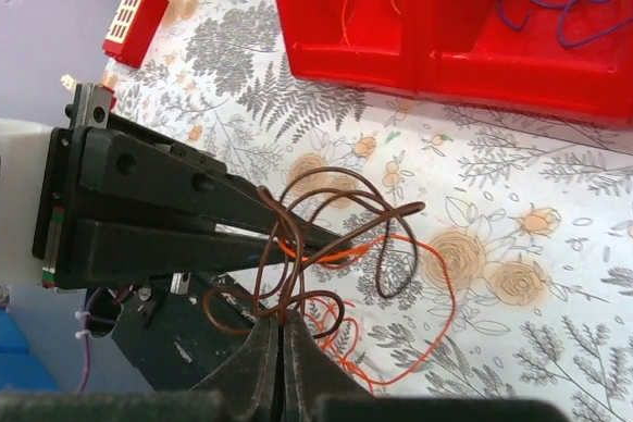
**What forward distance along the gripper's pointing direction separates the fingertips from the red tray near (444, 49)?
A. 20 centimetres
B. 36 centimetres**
A

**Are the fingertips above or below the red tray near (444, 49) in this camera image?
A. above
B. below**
B

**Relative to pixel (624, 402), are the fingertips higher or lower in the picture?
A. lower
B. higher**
B

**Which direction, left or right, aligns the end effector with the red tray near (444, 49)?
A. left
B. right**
B

